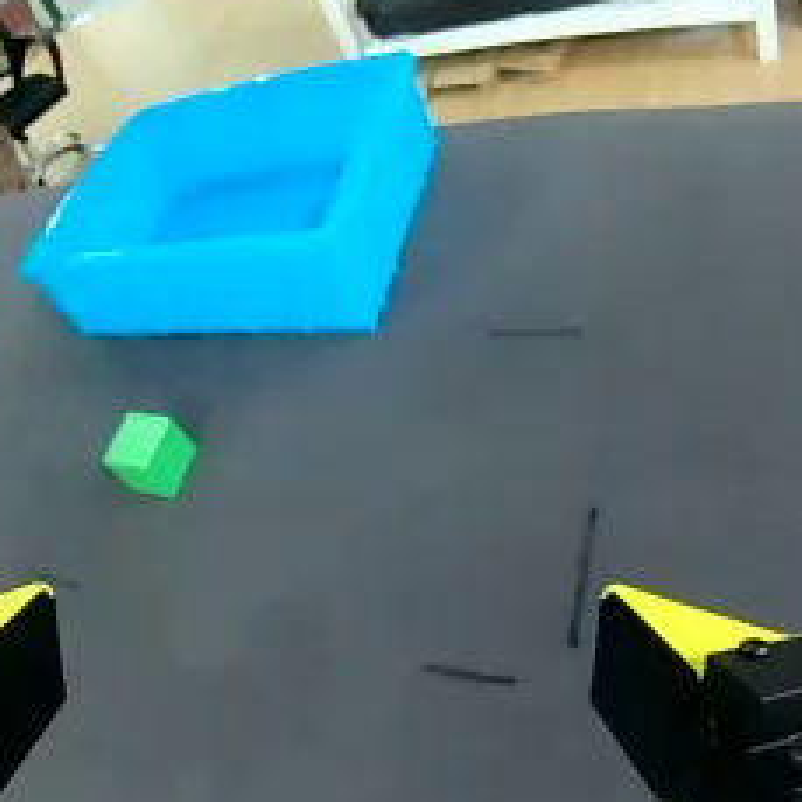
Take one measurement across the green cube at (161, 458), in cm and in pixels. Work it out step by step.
True span ≈ 4.5 cm
Opposite edges: (112, 434), (191, 473)
Span in pixels = √((191 − 112)² + (473 − 434)²) = 88 px
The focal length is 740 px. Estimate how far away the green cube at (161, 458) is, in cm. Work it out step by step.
Depth = focal length × true span ÷ span in pixels = 740 × 4.5 ÷ 88 = 37.8 cm
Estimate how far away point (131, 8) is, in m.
3.708
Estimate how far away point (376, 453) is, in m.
0.337
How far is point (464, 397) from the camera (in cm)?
33.8
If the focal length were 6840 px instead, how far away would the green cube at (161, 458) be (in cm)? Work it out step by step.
Depth = focal length × true span ÷ span in pixels = 6840 × 4.5 ÷ 88 = 349.8 cm
